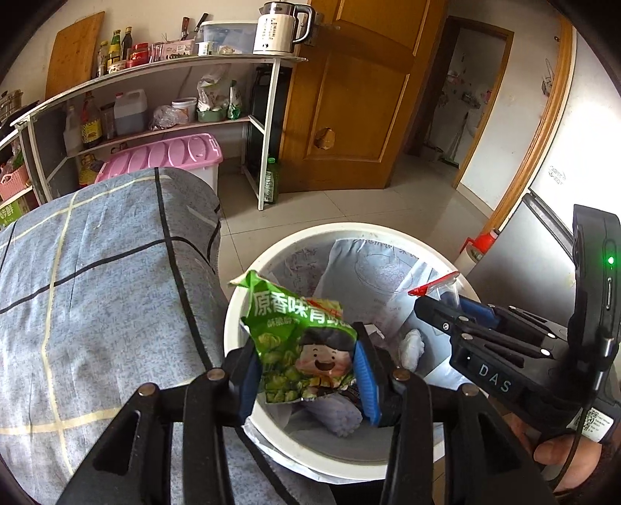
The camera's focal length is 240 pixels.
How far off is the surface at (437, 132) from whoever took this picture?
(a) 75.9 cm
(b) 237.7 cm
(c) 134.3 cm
b
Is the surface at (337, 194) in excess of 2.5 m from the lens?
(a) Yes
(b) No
b
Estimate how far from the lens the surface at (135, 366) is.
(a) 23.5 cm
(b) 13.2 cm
b
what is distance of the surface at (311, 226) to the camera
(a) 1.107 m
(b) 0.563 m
a
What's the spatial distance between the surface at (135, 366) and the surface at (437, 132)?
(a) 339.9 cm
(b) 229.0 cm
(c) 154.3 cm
a
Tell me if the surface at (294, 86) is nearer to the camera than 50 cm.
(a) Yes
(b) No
b
